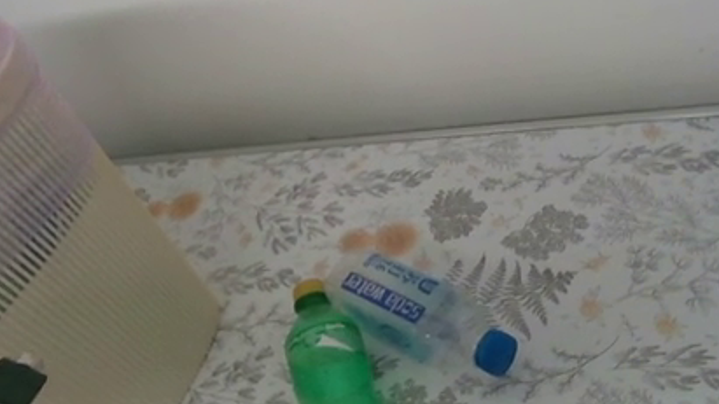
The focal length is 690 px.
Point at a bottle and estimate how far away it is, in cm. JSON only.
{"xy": [331, 368], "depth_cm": 50.7}
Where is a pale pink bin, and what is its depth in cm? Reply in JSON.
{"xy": [16, 245], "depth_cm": 42.7}
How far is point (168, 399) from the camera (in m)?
0.58
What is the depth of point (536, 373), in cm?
52.2
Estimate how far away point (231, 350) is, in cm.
61.3
